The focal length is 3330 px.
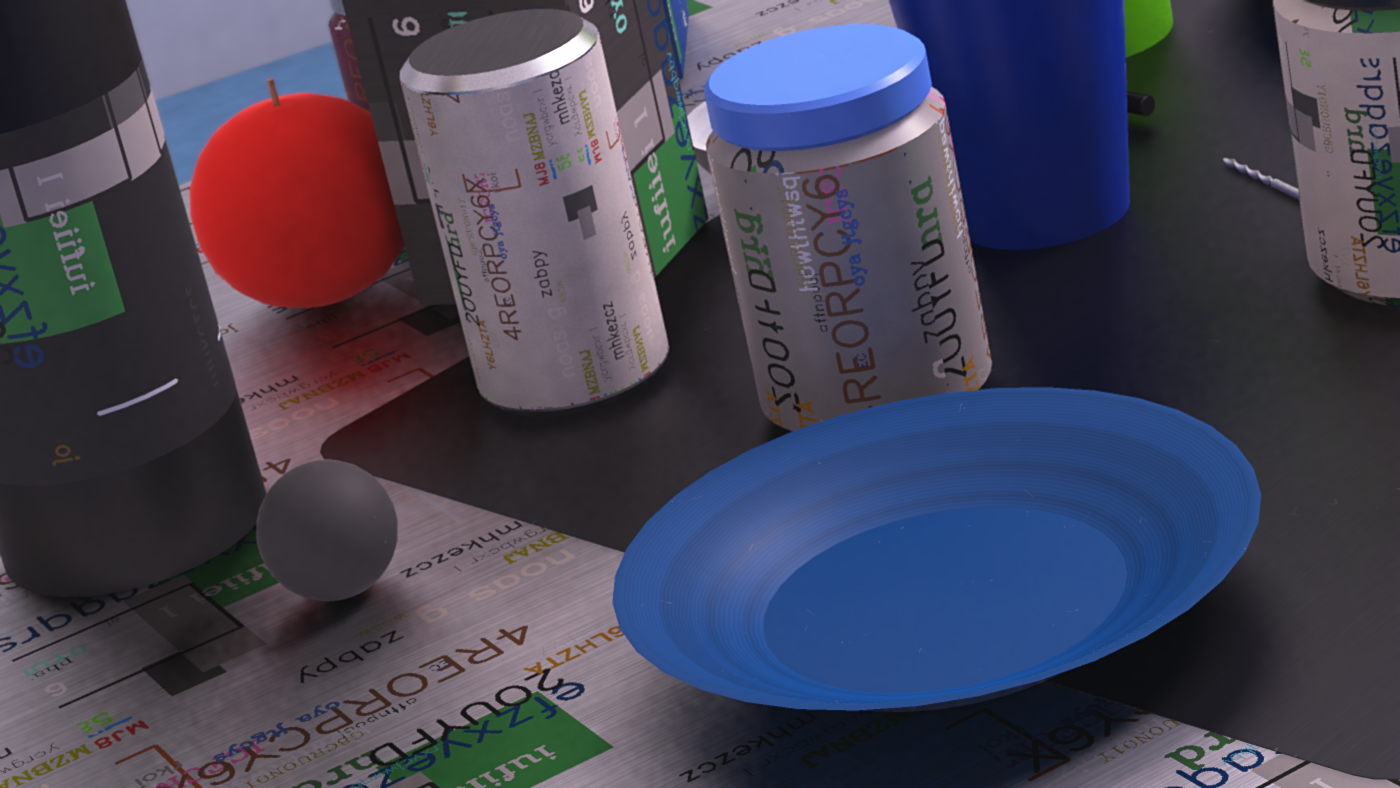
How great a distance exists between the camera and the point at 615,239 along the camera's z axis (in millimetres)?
1086

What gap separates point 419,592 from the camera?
1.01 meters

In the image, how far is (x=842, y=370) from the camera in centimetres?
102.3

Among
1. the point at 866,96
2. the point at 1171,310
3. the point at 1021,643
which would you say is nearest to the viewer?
the point at 1021,643

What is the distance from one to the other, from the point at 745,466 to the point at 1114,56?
234mm

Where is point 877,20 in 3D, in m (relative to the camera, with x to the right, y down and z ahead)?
(0.075, -0.157, 1.403)

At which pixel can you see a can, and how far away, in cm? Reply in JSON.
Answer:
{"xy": [536, 211], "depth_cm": 106.9}

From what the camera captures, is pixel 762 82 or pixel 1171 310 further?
pixel 1171 310

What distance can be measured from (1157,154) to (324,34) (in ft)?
11.74

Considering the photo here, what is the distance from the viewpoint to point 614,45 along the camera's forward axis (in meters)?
1.17

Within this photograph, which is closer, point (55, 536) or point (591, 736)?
point (591, 736)

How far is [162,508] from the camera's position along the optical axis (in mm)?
1045

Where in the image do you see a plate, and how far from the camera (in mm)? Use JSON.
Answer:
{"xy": [936, 549], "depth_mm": 959}

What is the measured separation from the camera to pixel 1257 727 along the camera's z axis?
847 mm

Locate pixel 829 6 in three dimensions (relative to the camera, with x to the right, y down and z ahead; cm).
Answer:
(5.6, -16.7, 143.2)

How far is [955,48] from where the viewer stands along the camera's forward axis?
111.6 centimetres

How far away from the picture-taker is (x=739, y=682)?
887 millimetres

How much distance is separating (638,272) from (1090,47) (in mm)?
171

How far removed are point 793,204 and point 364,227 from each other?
0.814 ft
